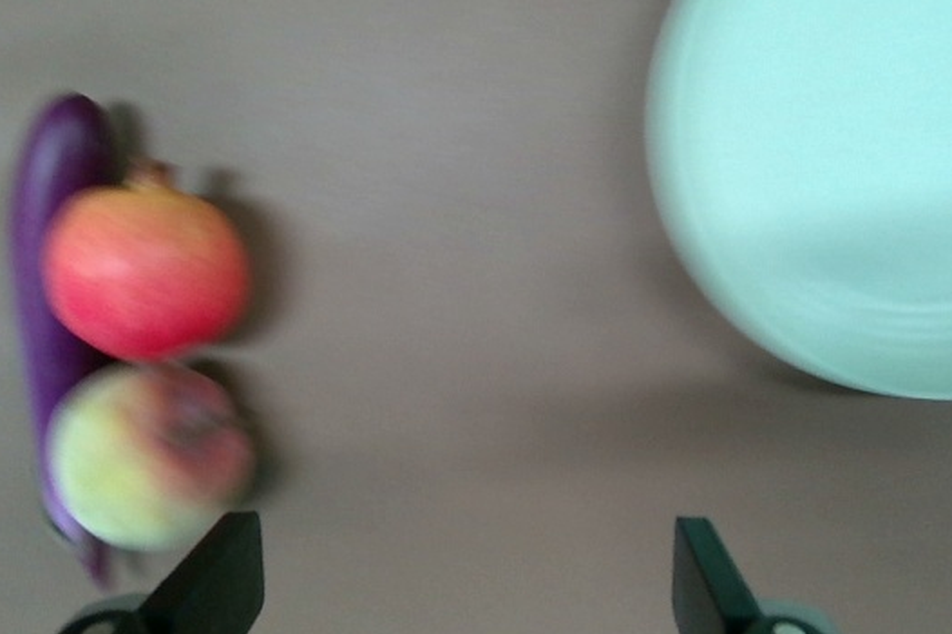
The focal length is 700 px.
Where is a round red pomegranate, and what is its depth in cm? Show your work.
Position in the image: (143, 261)
Opposite edges: (54, 313), (231, 224)
Size in the image = √((231 − 54)² + (313 − 224)²) = 198 px
True size ≈ 8.5 cm
Depth = focal length × true size / size in the image = 700 × 8.5 / 198 = 30.1 cm
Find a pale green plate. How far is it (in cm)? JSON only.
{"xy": [871, 86], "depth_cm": 28.8}
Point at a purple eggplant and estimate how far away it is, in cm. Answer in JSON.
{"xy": [71, 147], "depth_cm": 32.2}
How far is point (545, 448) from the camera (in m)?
0.33
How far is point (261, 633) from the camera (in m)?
0.37
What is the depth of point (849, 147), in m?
0.29
